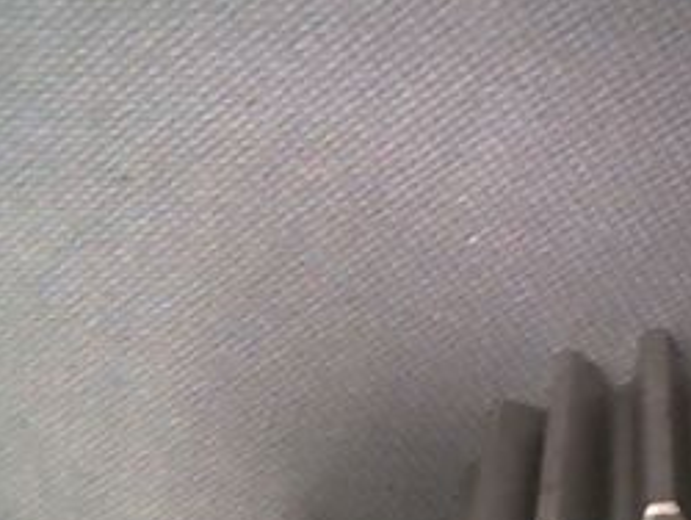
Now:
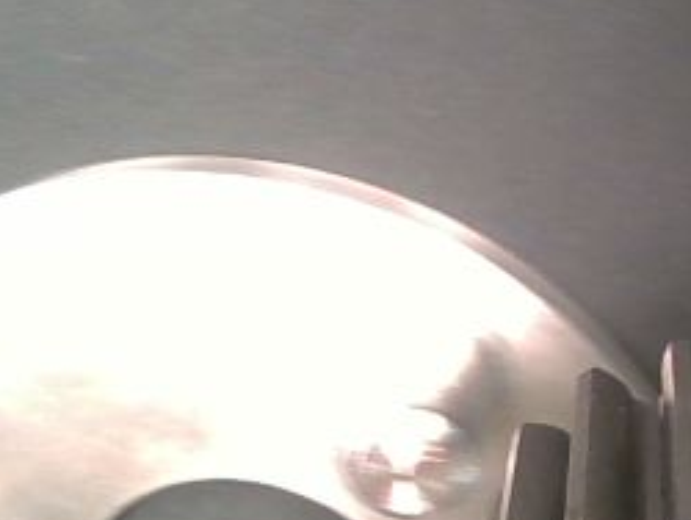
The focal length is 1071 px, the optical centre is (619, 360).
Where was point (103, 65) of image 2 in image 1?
out of view
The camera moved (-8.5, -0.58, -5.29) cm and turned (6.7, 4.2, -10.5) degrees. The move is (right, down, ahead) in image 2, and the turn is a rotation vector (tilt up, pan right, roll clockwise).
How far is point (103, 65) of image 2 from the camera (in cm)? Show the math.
In image 1: out of view, so can't triangulate
Estimated depth ~ 12.9 cm
